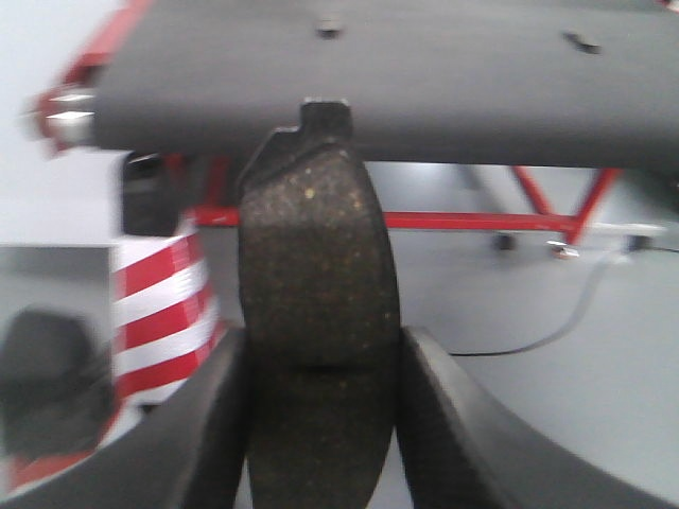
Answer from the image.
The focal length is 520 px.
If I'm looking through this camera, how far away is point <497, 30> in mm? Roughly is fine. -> 1054
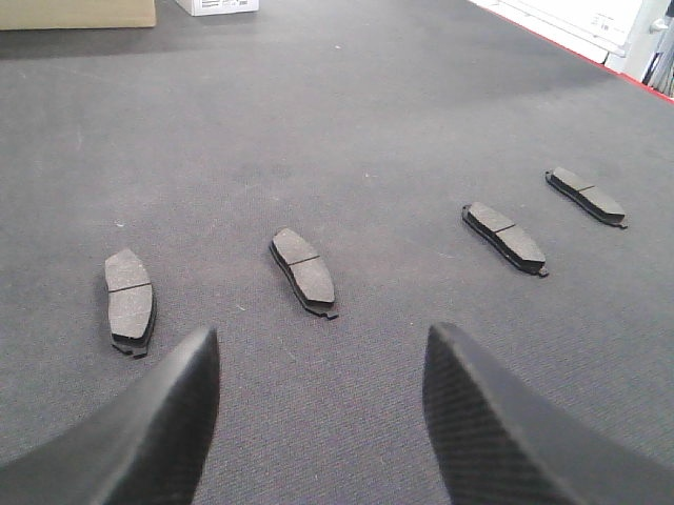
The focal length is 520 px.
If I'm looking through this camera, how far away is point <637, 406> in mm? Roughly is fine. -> 397
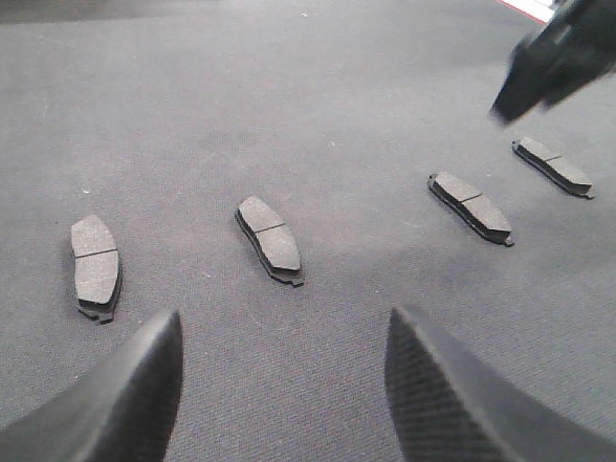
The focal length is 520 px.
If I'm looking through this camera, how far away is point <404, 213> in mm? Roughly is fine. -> 525
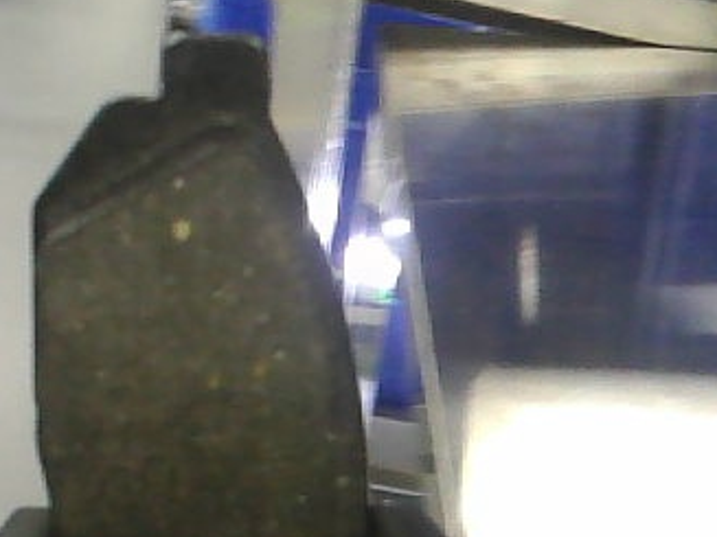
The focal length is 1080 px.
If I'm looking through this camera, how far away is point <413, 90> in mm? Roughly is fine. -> 738
